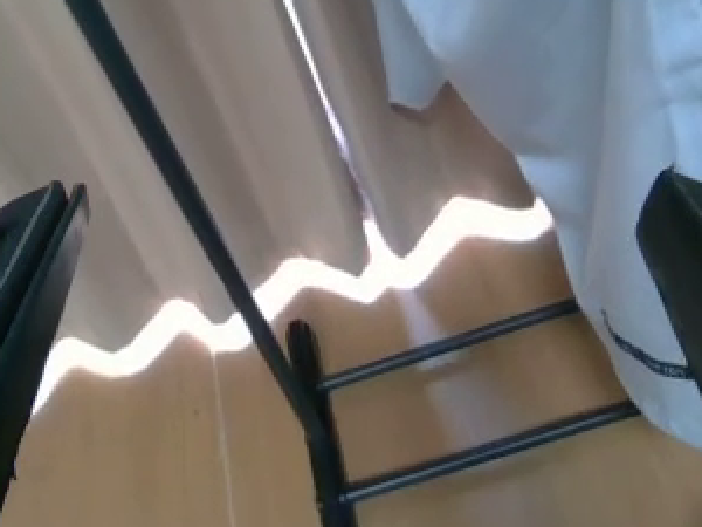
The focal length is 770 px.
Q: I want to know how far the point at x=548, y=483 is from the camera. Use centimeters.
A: 88.0 cm.
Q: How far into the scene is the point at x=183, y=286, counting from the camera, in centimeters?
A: Approximately 106.7 cm.
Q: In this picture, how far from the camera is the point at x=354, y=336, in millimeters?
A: 1077 mm, roughly.
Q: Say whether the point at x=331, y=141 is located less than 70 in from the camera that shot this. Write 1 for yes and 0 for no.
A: 1
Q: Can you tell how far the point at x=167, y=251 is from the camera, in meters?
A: 0.993 m or so.
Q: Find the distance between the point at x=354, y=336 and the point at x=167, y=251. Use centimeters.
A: approx 28.4 cm
